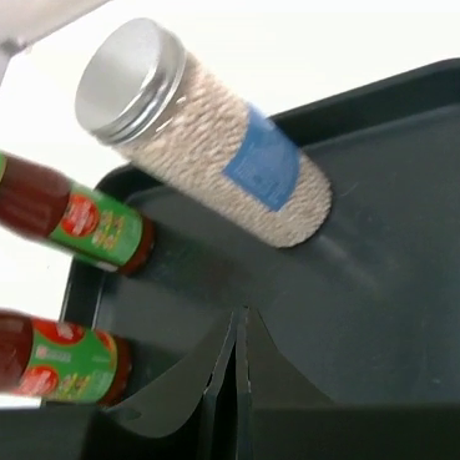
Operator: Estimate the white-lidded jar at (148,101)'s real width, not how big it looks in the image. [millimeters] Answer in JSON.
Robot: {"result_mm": 54}
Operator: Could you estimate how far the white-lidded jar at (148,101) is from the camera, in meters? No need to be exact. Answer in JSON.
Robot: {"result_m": 0.20}
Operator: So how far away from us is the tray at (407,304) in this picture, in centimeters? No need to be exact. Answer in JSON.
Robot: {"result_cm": 26}
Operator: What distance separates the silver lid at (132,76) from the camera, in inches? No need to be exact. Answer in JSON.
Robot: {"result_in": 8}
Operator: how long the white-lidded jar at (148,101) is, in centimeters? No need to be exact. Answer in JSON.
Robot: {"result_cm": 15}
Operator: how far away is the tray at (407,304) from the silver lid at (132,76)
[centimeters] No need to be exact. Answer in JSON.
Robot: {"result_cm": 17}
